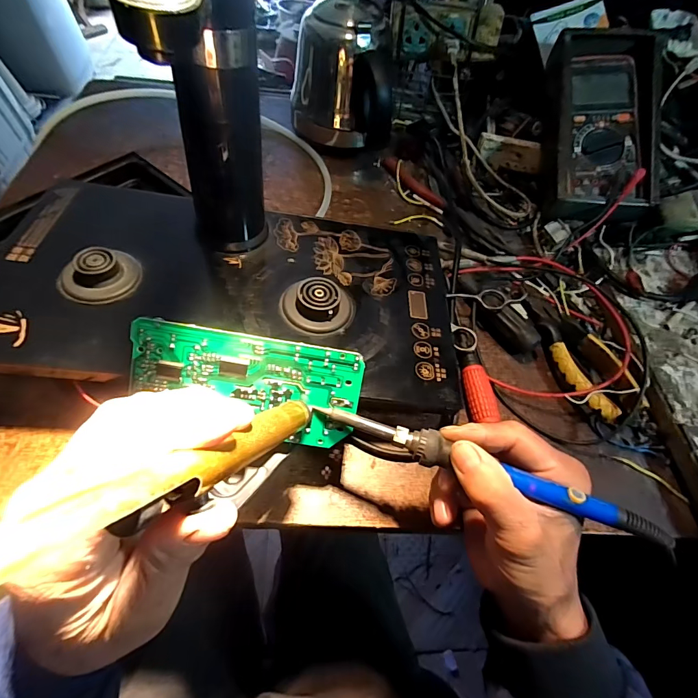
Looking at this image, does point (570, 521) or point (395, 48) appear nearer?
point (570, 521)

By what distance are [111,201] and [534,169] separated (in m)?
0.498

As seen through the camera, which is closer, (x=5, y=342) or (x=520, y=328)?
(x=5, y=342)

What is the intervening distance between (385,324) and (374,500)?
140mm

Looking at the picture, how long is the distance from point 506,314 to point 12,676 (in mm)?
395

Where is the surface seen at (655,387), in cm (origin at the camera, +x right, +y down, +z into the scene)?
(26.8, 3.4, 33.9)

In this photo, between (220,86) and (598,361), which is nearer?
(220,86)

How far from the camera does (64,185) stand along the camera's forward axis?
14.09 inches

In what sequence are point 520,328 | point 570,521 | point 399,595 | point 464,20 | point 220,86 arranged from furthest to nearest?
point 399,595, point 464,20, point 520,328, point 220,86, point 570,521

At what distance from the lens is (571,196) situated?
16.70 inches

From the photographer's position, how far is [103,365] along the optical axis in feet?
0.898

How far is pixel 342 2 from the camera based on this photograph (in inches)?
17.08

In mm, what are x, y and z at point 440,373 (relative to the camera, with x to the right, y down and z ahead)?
(73, 19, 308)

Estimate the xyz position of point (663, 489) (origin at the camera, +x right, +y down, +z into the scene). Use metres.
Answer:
(0.260, 0.116, 0.321)

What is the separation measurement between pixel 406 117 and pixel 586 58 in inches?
9.12

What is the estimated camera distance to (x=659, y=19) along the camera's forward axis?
1.785 ft

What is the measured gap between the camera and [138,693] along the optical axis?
426 millimetres

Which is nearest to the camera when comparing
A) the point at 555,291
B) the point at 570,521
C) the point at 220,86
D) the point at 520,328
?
the point at 570,521

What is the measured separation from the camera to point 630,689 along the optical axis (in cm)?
23.2

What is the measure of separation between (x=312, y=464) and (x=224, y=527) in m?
0.168

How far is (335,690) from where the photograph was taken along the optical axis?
43.0cm

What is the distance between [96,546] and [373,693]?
43.9cm

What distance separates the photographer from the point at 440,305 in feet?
1.152
